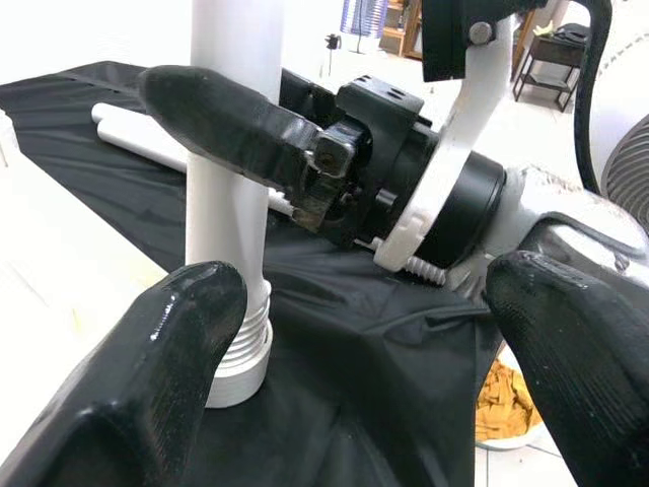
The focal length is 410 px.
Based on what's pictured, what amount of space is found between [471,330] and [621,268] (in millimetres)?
173

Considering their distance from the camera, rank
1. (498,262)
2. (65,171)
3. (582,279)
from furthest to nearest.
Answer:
(65,171) → (498,262) → (582,279)

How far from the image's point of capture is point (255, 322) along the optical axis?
200 millimetres

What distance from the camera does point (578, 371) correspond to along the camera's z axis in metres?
0.07

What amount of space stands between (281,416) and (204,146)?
0.15m

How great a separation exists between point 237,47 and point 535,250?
0.11 m

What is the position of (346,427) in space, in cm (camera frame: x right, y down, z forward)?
(0.9, 9.7, 22.0)

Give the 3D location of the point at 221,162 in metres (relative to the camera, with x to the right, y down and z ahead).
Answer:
(-0.033, -0.026, 0.126)

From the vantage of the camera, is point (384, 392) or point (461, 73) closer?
point (461, 73)

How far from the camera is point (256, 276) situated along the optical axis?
186 millimetres

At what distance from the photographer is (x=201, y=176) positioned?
5.53 inches

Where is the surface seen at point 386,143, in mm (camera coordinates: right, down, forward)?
(18, -32, 126)

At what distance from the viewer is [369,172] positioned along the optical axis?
0.421ft

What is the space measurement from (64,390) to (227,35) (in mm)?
101

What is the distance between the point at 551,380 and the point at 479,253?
0.07 metres

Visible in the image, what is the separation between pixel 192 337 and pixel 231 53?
0.285 ft

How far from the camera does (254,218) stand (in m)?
0.16

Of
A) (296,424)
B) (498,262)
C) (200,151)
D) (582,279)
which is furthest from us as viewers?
(296,424)

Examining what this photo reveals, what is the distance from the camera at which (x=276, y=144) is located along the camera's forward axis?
0.12m

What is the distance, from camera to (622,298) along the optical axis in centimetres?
6.7

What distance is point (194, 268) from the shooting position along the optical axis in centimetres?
8.8

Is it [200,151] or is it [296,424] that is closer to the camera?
[200,151]

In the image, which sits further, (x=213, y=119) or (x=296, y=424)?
(x=296, y=424)
